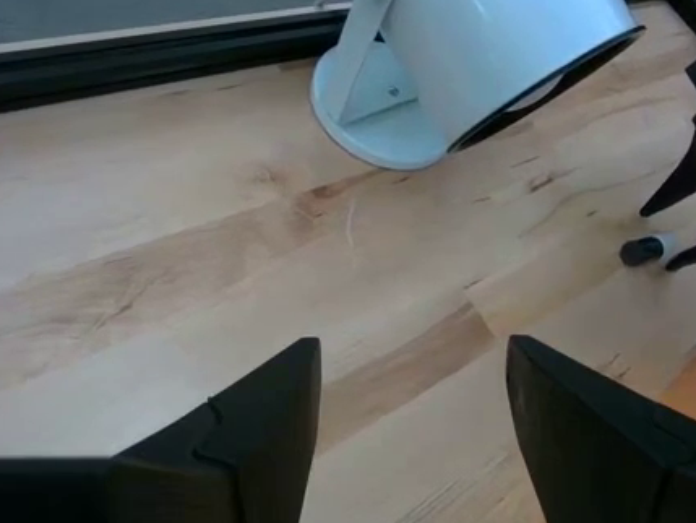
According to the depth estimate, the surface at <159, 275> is 26.1 cm from the camera.
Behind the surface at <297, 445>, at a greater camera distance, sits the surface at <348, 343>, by 19.0 cm.
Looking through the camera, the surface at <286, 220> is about 29.7 cm away.
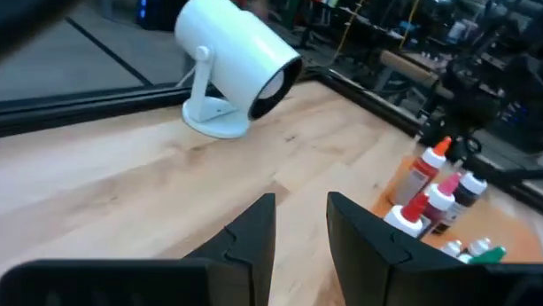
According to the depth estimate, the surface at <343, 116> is 65.6 cm from the camera.
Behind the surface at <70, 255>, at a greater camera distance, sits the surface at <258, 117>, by 18.7 cm.
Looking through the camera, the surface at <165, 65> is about 270.1 cm away.
